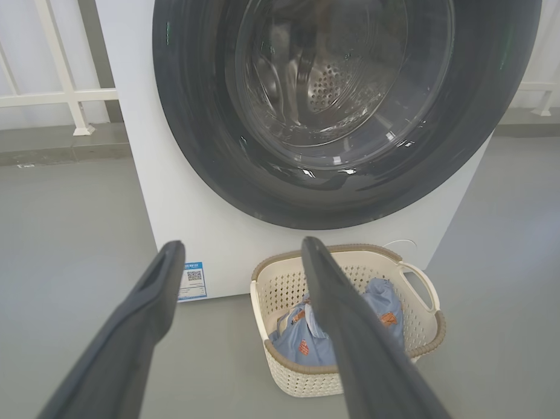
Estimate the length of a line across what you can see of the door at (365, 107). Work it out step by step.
Real size ~ 45.2 cm
Edges: (162, 107), (507, 107)
Size in pixels = 507 - 162 = 345 px
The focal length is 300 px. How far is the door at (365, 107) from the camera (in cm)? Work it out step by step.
Distance from the camera = focal length * real size / size in pixels = 300 * 45.2 / 345 = 39.3 cm
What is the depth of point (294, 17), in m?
0.37
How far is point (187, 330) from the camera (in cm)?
55.5
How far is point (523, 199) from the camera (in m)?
0.94
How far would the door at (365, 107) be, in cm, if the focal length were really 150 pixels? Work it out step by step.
Distance from the camera = focal length * real size / size in pixels = 150 * 45.2 / 345 = 19.7 cm
